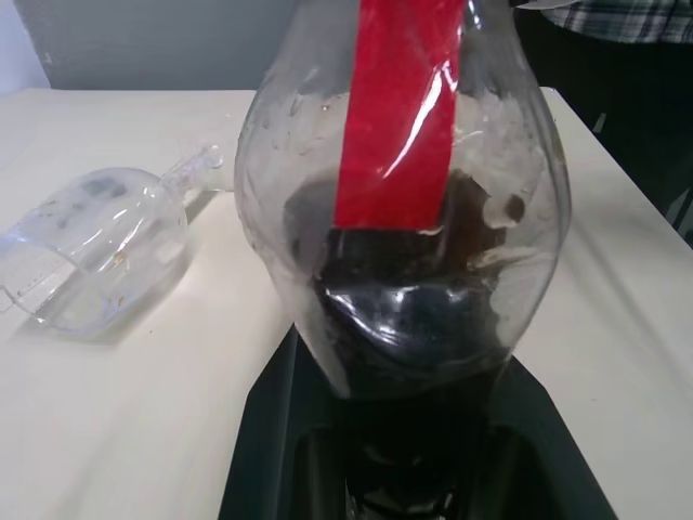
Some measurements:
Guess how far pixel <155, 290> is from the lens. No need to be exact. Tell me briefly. Pixel <155, 290> has a depth from the camera of 247 mm.
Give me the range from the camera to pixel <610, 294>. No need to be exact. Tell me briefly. The estimated depth of pixel <610, 294> from the camera is 235 mm.
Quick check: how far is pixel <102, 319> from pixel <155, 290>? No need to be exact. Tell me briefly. The real-world distance between pixel <102, 319> and pixel <155, 290> is approximately 38 mm.
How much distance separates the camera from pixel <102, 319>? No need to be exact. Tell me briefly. Looking through the camera, pixel <102, 319> is about 213 mm away.
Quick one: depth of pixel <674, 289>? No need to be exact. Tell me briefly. The camera sees pixel <674, 289> at a depth of 236 mm.
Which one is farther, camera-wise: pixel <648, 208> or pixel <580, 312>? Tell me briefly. Of pixel <648, 208> and pixel <580, 312>, the one sitting further away is pixel <648, 208>.
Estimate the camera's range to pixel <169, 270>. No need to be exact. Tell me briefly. In camera coordinates, pixel <169, 270> has a depth of 254 mm.
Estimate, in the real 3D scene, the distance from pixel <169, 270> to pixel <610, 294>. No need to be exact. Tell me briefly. The 3D distance between pixel <169, 270> and pixel <610, 294> comes to 252 mm.
